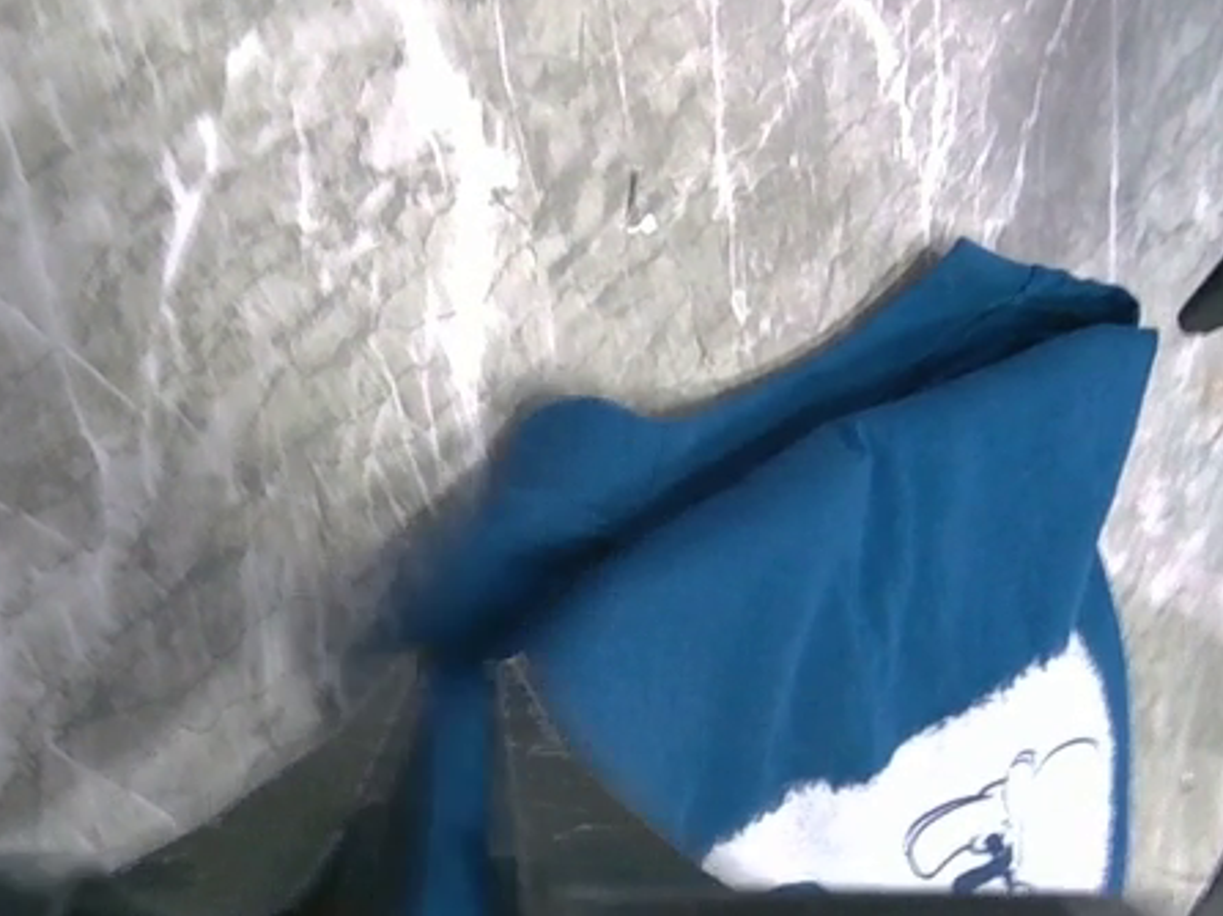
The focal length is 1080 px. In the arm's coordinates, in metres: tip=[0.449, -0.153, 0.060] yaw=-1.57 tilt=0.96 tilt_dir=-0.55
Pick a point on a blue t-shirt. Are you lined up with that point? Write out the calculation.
Blue t-shirt: pixel (834, 577)
Where the gripper would land if lowered straight down: (307, 632)
Gap right in the picture ≈ 0.111 m
Gap up in the picture ≈ 0.006 m
Picture right, in the arm's axes = (cos(yaw), sin(yaw)) = (cos(-1.57), sin(-1.57)) = (0.001, -1.000)
Picture up, in the arm's axes = (-sin(yaw), cos(yaw)) = (1.000, 0.001)
Move = gap right * picture right + gap up * picture up = 0.111 * (0.001, -1.000) + 0.006 * (1.000, 0.001) = (0.006, -0.111) m
Goal = tip + move = (0.449, -0.153) + (0.006, -0.111) = (0.455, -0.264) m
Length of the move = sqrt(0.006^2 + (-0.111)^2) = 0.111 m
Lined up (within 0.02 m)? 0.111 >= 0.02, so no
